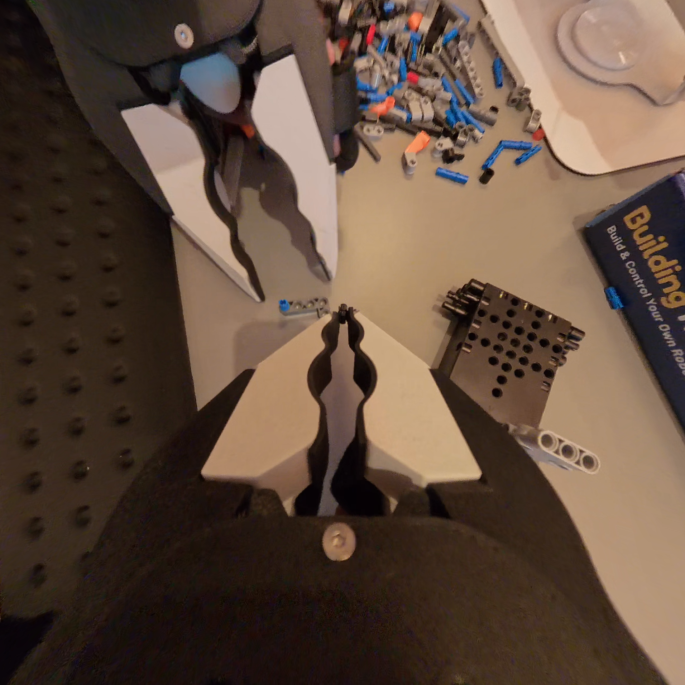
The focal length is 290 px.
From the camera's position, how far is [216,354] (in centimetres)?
18.1

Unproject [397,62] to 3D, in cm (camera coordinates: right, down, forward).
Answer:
(4.3, -21.9, 22.5)

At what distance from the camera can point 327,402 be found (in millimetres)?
180

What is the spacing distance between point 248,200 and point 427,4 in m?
0.235

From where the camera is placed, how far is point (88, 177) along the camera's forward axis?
0.177 metres

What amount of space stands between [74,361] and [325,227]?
0.501 feet

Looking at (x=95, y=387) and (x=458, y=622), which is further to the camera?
(x=95, y=387)

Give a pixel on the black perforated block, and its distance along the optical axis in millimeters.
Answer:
[514, 351], 168 millimeters

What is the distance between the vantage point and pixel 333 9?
0.771 feet

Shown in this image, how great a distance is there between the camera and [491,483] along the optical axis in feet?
0.205

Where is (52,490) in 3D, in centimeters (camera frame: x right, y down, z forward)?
(-14.4, 7.3, 14.3)

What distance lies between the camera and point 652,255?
0.571ft

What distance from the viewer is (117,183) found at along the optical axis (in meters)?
0.178

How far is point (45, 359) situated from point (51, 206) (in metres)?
0.093

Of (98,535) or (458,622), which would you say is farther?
(98,535)

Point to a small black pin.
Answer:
(343, 309)

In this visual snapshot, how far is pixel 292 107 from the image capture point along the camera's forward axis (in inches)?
4.79

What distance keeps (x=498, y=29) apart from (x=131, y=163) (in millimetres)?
314

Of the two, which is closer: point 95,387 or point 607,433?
point 95,387

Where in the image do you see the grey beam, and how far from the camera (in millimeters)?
(307,306), 187 millimeters
